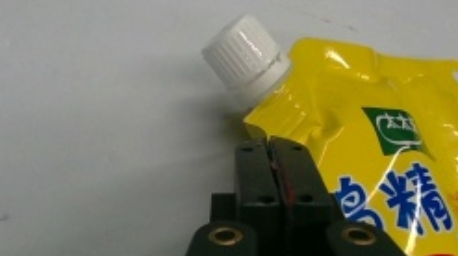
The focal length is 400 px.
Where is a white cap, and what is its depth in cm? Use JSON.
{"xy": [245, 58], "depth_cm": 10.2}
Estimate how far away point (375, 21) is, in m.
0.207
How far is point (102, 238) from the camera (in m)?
0.105
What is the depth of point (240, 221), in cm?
7.7
